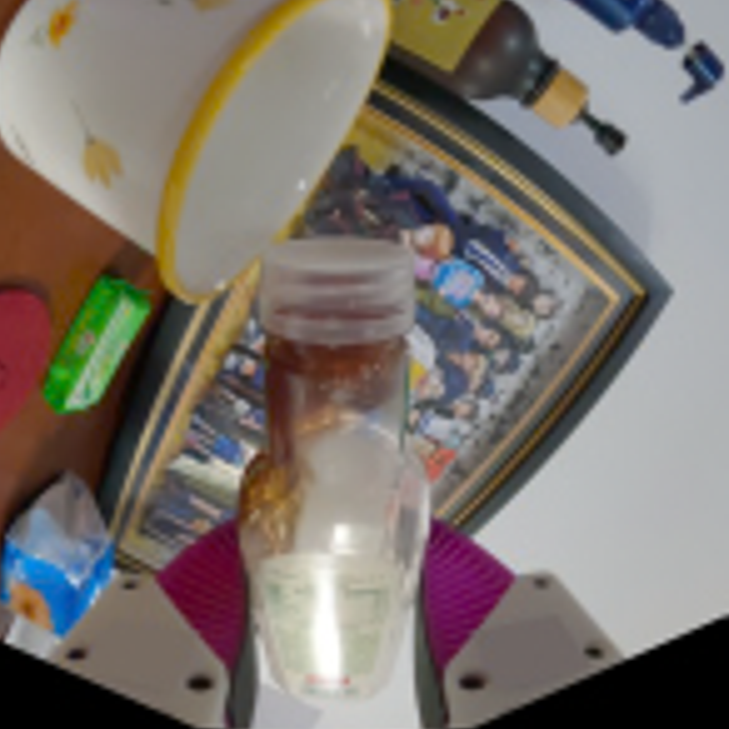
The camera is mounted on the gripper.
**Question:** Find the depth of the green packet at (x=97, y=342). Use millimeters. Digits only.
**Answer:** 199

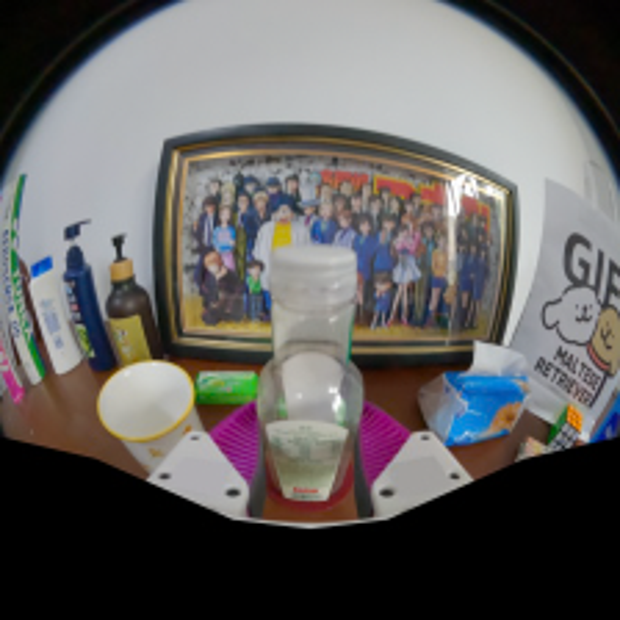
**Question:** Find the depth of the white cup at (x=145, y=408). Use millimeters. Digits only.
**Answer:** 172

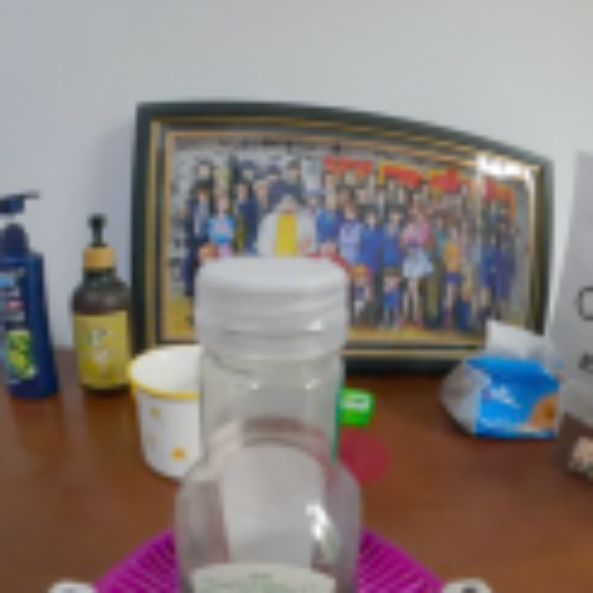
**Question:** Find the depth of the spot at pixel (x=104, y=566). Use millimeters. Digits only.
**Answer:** 219

